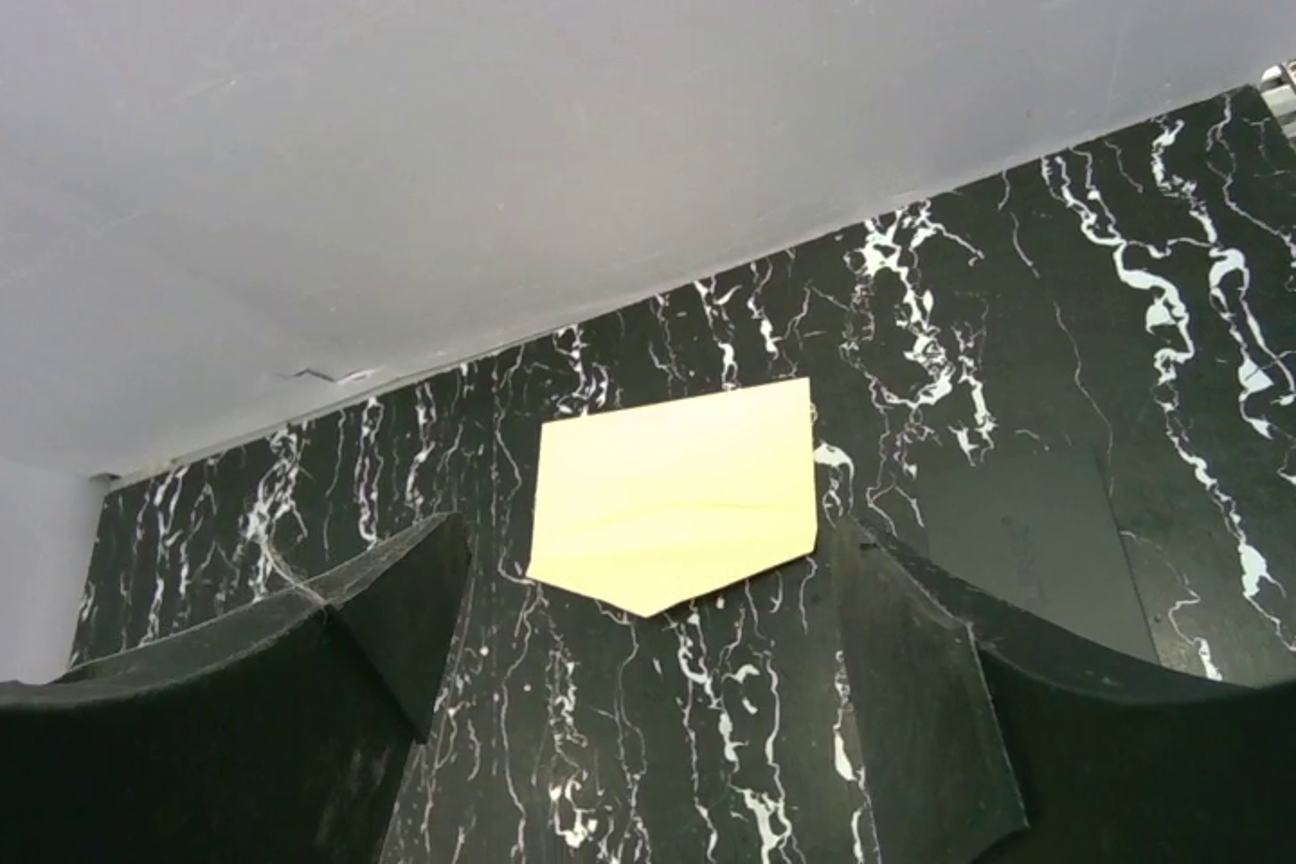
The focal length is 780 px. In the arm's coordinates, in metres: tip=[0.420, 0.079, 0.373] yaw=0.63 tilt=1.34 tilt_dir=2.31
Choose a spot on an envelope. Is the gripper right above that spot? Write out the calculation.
Envelope: at (674, 492)
Going straight down, the gripper lands at: (932, 709)
Gap right in the picture ≈ -0.158 m
Gap up in the picture ≈ 0.157 m
Picture right, in the arm's axes = (cos(yaw), sin(yaw)) = (cos(0.63), sin(0.63)) = (0.808, 0.589)
Picture up, in the arm's axes = (-sin(yaw), cos(yaw)) = (-0.589, 0.808)
Move = gap right × picture right + gap up × picture up = -0.158 × (0.808, 0.589) + 0.157 × (-0.589, 0.808) = (-0.220, 0.034) m
Target = tip + move = (0.420, 0.079) + (-0.220, 0.034) = (0.200, 0.113) m
Distance to move = √((-0.220)² + 0.034²) = 0.223 m
Lined up (within 0.02 m)? 0.223 ≥ 0.02, so no
